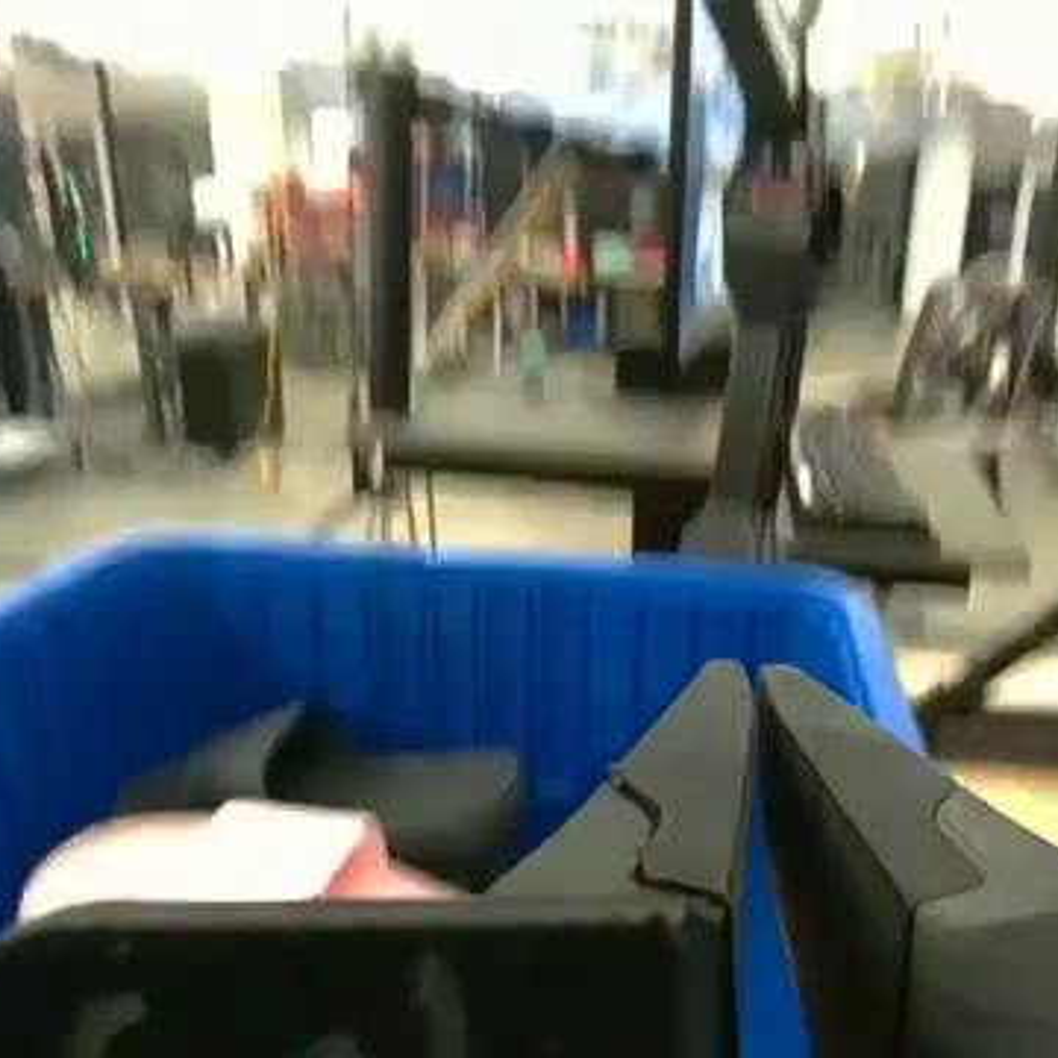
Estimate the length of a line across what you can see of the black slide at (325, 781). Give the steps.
Physical span: about 17.6 cm
Edge pixels: (192, 753), (517, 823)
Span in pixels = sqrt((517 - 192)^2 + (823 - 753)^2) = 332 px
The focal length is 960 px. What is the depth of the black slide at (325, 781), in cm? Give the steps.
Depth = focal length * physical span / span in pixels = 960 * 17.6 / 332 = 50.9 cm
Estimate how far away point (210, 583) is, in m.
0.559
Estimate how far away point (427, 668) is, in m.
0.563
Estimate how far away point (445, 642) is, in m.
0.557
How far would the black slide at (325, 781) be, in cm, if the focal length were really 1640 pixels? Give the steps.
Depth = focal length * physical span / span in pixels = 1640 * 17.6 / 332 = 86.9 cm
